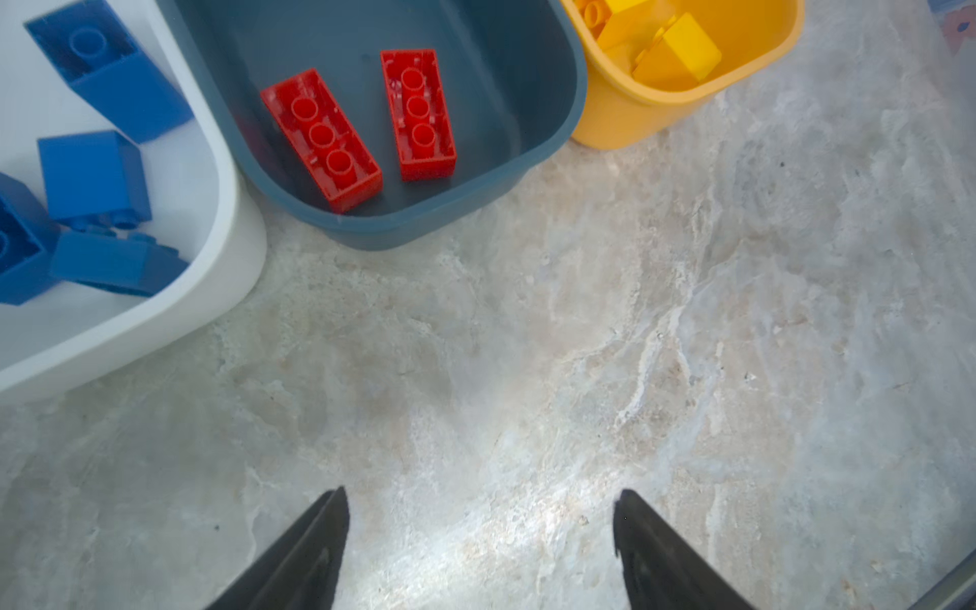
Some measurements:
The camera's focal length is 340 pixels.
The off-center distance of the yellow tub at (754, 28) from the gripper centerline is 18.8 cm to the right.
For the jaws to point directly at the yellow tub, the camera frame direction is up.
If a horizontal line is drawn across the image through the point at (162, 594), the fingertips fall above it.
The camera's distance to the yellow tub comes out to 23.0 cm.
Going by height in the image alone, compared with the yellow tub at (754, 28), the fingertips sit lower.
